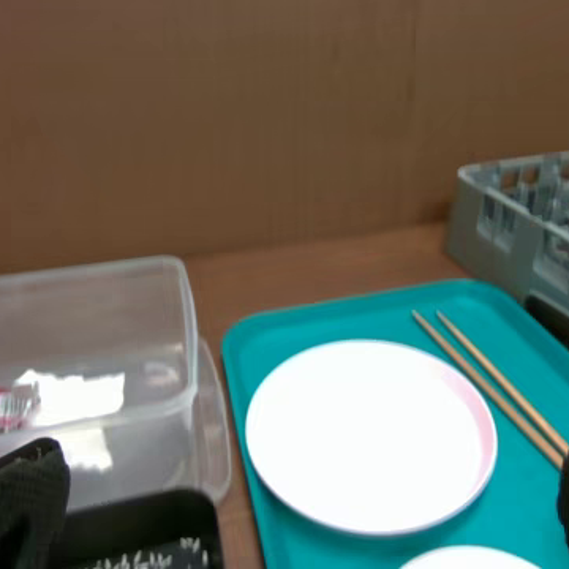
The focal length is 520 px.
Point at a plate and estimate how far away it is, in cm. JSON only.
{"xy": [372, 432], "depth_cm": 40.2}
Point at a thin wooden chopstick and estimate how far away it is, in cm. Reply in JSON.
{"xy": [495, 395], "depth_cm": 43.1}
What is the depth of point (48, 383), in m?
0.39
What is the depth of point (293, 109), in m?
0.60
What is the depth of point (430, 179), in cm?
69.3
